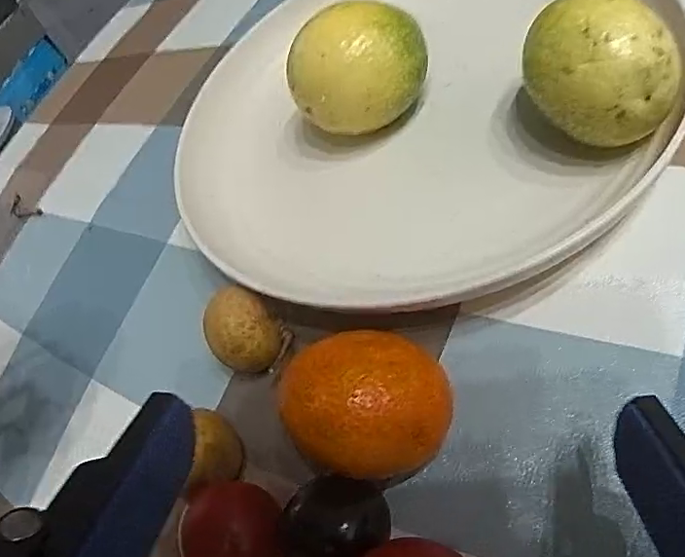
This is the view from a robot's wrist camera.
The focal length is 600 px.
Give the 3D distance separating the surface at (155, 259) and the surface at (376, 443). -> 14.8 centimetres.
Looking at this photo, what's the depth of the surface at (522, 108)? -> 19.9 centimetres.
Looking at this photo, is the surface at (267, 201) farther from the camera than the small tan fruit at (242, 330)? Return a boolean. -> True
What depth does the camera see the dark plum-like fruit at (333, 522) at? -> 13.1 centimetres.
Which object has the greater depth, the surface at (155, 259) or the cream plate at (378, 244)? -> The surface at (155, 259).
Does the surface at (376, 443) appear closer to the camera than the surface at (623, 143) in this picture? Return a boolean. -> True
What's the z-distance of the surface at (643, 389) from the camera? -> 13.7 centimetres.
Estimate the distance from the camera to the surface at (565, 15). -> 14.9 centimetres.
